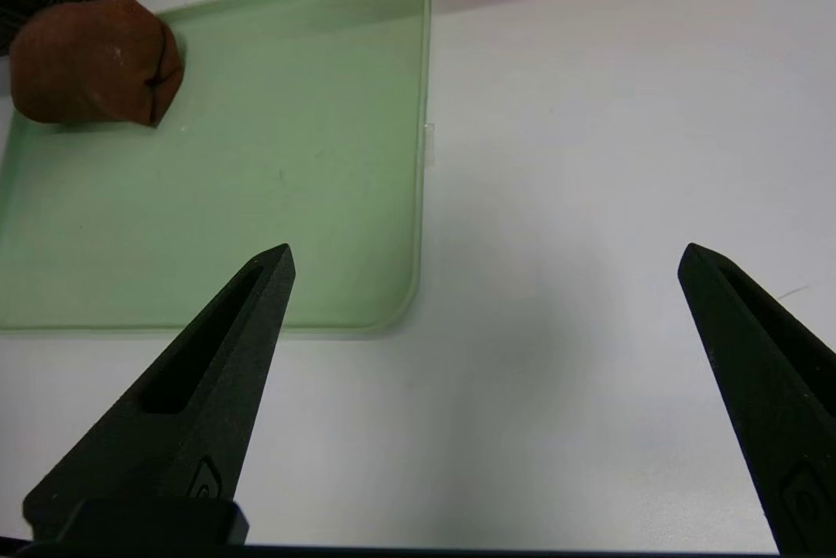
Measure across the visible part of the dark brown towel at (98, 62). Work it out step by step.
Physical size ~ 12.5 cm
Endpoints: (10, 62), (181, 62)
Size in the image = 181 - 10 = 171 px
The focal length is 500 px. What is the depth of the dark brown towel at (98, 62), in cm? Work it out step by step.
Distance from the camera = focal length * physical size / size in the image = 500 * 12.5 / 171 = 36.5 cm
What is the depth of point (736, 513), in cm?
23.5
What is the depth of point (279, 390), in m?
0.32
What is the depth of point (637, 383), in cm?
26.1
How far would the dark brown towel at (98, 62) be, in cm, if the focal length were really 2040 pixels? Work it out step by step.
Distance from the camera = focal length * physical size / size in the image = 2040 * 12.5 / 171 = 149.1 cm
